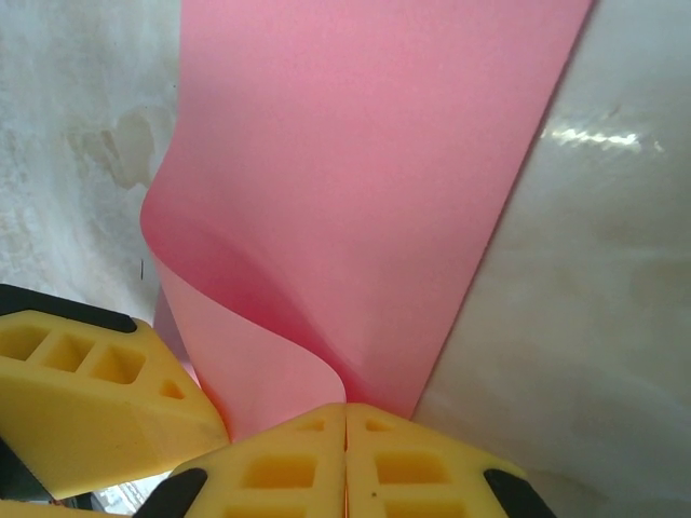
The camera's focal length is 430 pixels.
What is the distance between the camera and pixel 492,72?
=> 0.063m.
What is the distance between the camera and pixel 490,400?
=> 0.076m.
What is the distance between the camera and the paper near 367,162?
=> 0.081m.
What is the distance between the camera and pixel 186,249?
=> 0.126m.
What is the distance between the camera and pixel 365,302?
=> 0.090m.
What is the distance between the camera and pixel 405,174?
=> 0.077m.
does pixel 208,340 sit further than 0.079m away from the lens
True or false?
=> True.
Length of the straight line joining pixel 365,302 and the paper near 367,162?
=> 0.029m.
